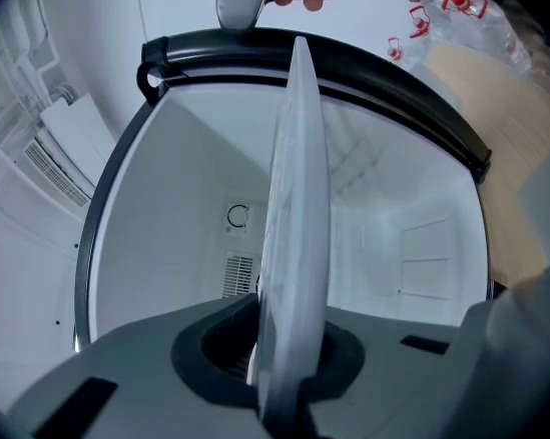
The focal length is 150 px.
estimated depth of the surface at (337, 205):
290 mm
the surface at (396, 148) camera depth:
144 mm
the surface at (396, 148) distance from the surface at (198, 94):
217 mm
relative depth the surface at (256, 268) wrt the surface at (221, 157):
75 mm
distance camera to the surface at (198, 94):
104 mm
